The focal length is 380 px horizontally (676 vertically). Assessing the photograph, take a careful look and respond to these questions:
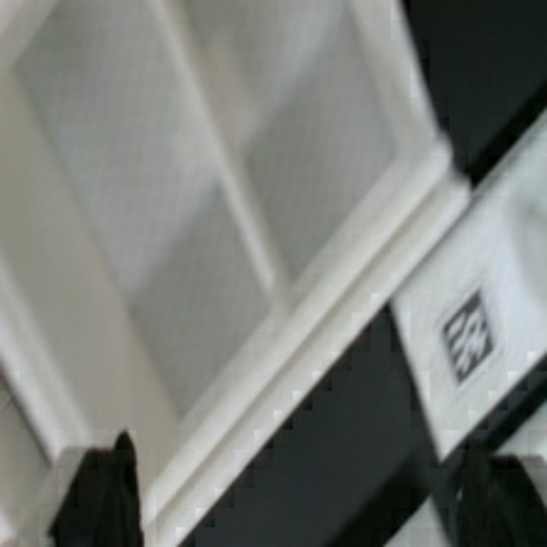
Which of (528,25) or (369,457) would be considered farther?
(369,457)

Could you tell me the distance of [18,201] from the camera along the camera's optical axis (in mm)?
139

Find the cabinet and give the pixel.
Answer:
(220, 220)

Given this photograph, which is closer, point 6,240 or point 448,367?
point 6,240

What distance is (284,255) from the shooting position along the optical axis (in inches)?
7.08

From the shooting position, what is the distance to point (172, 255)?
177mm

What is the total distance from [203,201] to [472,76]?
12.4cm

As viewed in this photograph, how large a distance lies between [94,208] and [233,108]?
0.219 ft

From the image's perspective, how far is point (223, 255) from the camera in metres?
0.178

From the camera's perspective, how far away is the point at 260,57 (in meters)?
0.166

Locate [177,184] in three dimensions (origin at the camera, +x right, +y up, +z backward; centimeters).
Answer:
(-4.5, 2.1, -17.2)

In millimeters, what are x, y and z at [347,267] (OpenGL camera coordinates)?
(24, 0, -128)

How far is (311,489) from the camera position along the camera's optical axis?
201 mm

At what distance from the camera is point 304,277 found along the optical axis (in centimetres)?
18.2

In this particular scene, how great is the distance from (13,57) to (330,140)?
13.6 cm

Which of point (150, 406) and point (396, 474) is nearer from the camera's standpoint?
point (150, 406)

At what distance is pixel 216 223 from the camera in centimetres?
17.6

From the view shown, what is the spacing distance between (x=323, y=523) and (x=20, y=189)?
0.163 m
